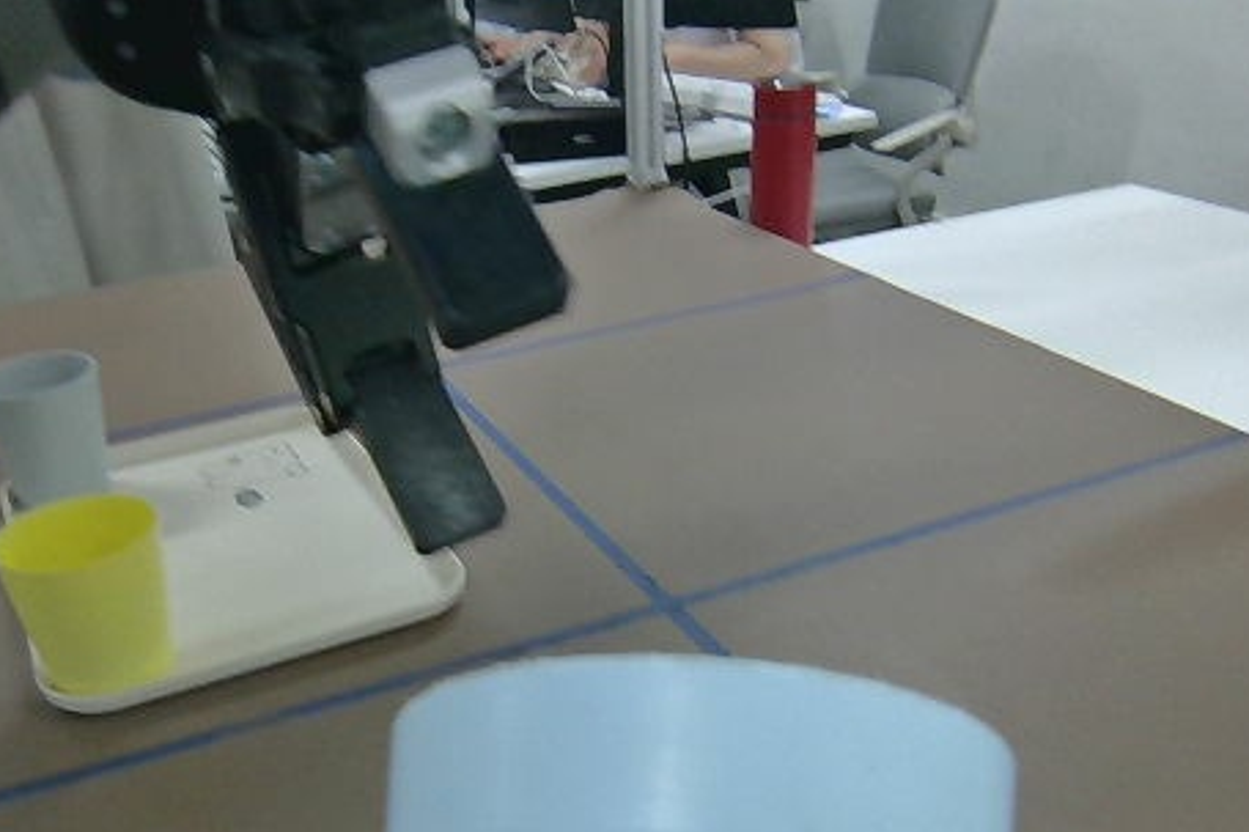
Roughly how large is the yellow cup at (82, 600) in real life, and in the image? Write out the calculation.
True size: about 9.6 cm
Opposite edges: (66, 501), (98, 694)
Size in the image = sqrt((98 - 66)^2 + (694 - 501)^2) = 196 px
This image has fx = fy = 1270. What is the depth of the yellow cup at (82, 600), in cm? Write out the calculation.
Distance = focal length * true size / size in the image = 1270 * 9.6 / 196 = 62.2 cm
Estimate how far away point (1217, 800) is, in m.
0.500
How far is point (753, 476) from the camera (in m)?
0.776
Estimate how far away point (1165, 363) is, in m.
1.132
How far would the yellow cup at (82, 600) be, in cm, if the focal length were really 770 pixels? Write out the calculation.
Distance = focal length * true size / size in the image = 770 * 9.6 / 196 = 37.7 cm
